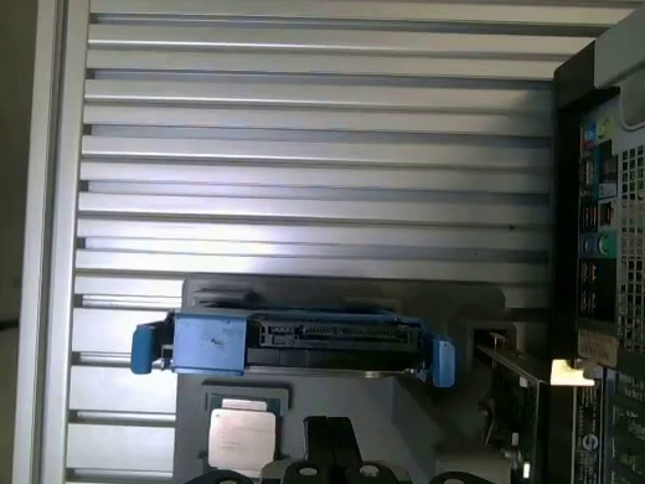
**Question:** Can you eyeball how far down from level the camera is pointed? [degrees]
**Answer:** 86°

